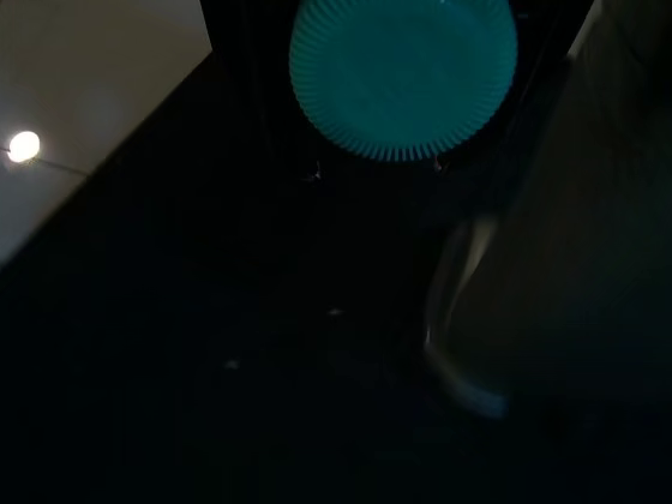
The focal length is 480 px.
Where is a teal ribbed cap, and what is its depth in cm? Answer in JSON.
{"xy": [403, 42], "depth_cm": 6.5}
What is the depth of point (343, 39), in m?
0.066
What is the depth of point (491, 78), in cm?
6.9
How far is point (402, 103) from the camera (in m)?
0.071
